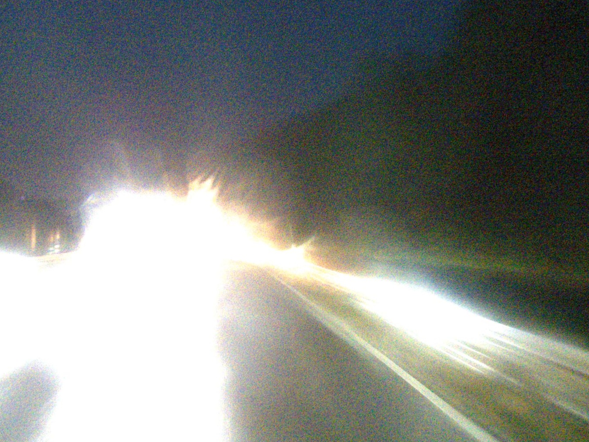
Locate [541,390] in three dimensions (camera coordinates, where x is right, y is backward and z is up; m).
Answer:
(2.20, -6.41, -1.44)

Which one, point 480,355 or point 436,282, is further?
point 436,282

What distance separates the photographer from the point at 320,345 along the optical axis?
1009 cm

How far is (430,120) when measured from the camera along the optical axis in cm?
2569

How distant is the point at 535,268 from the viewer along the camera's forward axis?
1331 cm

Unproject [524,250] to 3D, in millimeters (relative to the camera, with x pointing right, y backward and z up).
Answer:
(4615, -14482, -559)

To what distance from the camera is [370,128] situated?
5104 centimetres

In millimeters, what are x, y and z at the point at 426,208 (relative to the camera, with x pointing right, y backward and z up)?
(4857, -26252, 448)

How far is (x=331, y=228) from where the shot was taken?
44589mm

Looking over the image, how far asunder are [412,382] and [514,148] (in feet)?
59.3

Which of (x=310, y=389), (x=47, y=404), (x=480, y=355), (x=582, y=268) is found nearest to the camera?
(x=47, y=404)

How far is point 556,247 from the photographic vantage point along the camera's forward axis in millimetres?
13436

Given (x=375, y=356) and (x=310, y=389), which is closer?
(x=310, y=389)

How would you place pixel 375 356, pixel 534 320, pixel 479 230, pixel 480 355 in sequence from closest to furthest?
pixel 480 355 < pixel 375 356 < pixel 534 320 < pixel 479 230

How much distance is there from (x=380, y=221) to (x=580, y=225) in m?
17.6

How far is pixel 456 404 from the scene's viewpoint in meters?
6.69

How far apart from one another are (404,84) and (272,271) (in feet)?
75.3

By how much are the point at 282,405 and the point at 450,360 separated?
2.61 m

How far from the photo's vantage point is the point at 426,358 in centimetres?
864

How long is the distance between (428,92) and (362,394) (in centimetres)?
2402

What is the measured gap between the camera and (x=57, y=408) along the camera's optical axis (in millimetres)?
6152

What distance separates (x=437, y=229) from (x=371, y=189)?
904 centimetres

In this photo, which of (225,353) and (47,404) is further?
(225,353)
